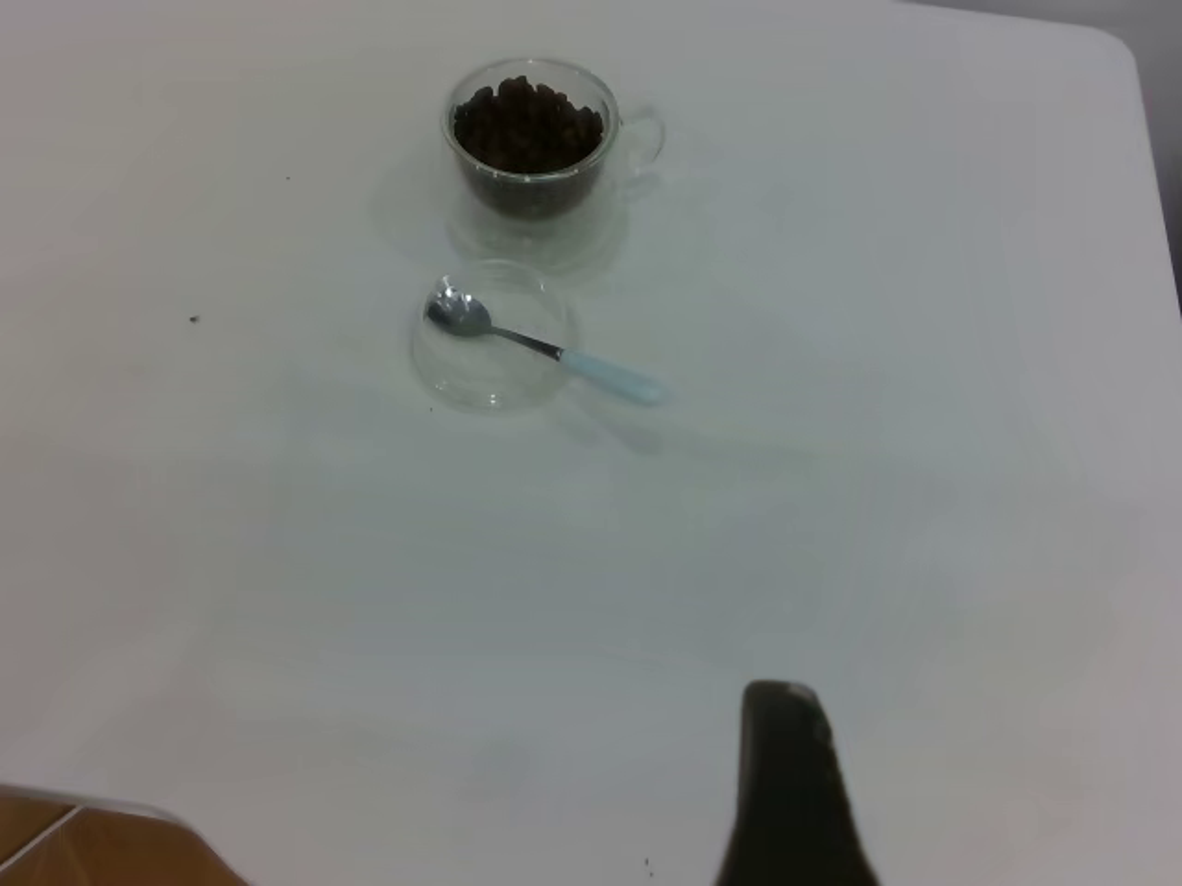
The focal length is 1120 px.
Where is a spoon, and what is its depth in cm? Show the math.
Position in the image: (457, 312)
Endpoints: (431, 297), (650, 405)
Size in pixels = sqrt((650 - 431)**2 + (405 - 297)**2) = 244 px
Physical size ~ 12.5 cm
Depth = focal length * physical size / size in pixels = 1120 * 12.5 / 244 = 57.4 cm
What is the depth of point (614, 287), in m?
0.58
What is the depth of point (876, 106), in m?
0.66
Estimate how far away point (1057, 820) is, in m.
0.45
